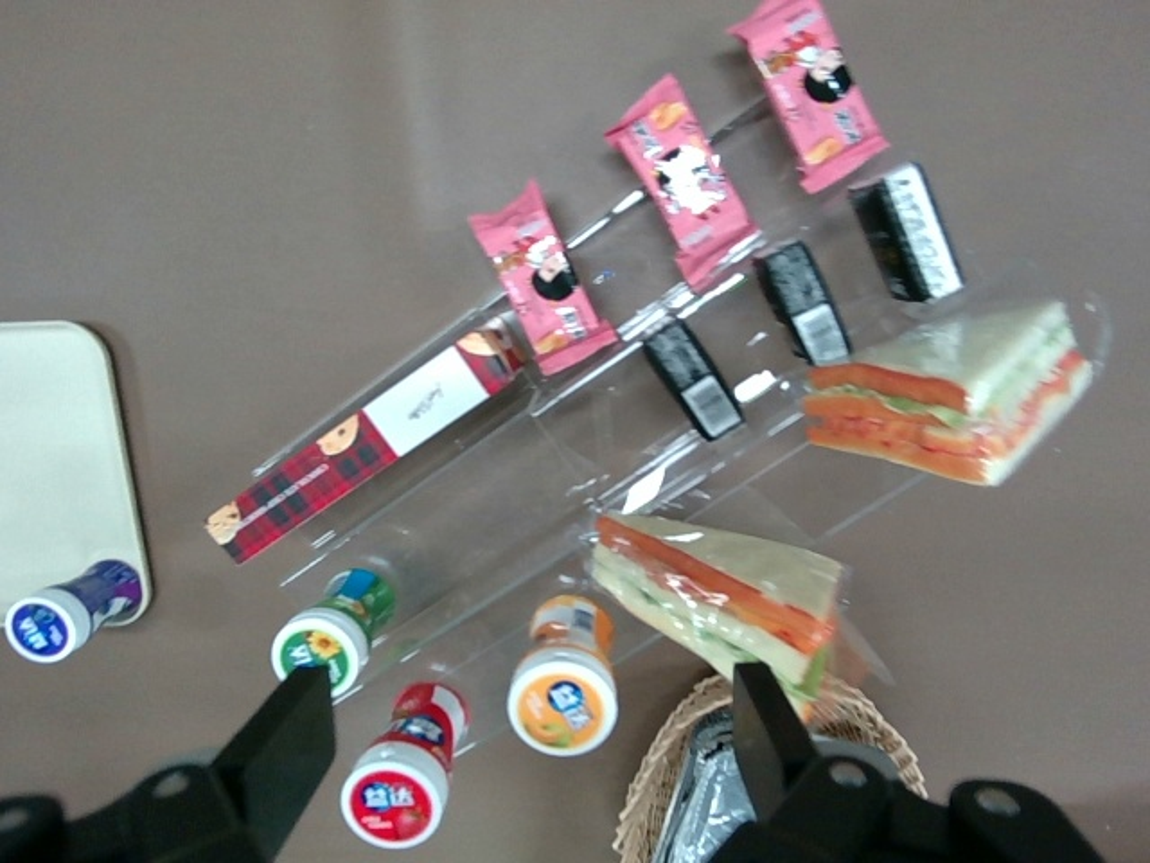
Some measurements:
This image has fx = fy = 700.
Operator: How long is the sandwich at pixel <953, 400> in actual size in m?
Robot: About 0.146 m
